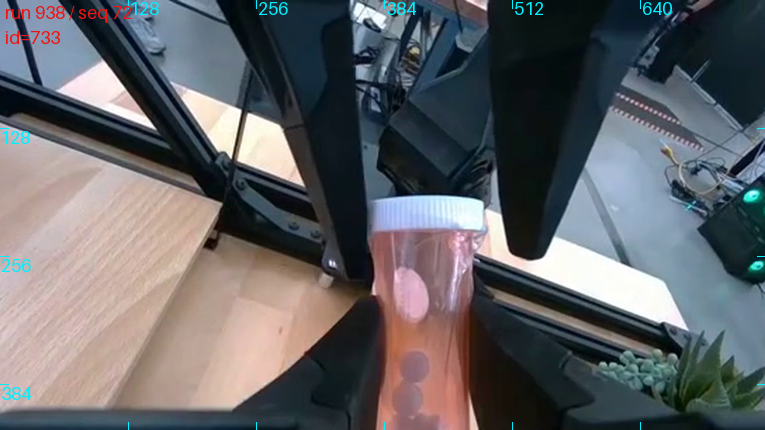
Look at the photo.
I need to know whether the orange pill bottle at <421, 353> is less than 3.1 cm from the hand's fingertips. Yes
